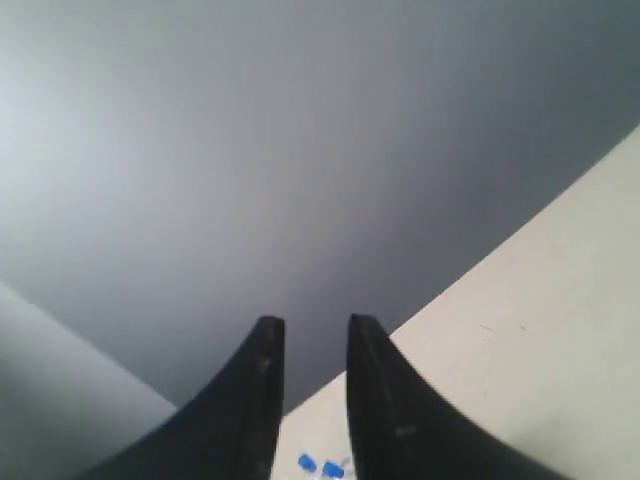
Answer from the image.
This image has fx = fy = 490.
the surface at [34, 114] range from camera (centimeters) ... 101
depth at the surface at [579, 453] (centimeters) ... 38
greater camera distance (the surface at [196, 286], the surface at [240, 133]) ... surface at [196, 286]
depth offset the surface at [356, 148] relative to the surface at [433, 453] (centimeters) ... 87
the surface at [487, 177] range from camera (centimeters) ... 93
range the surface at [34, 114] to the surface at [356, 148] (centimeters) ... 66
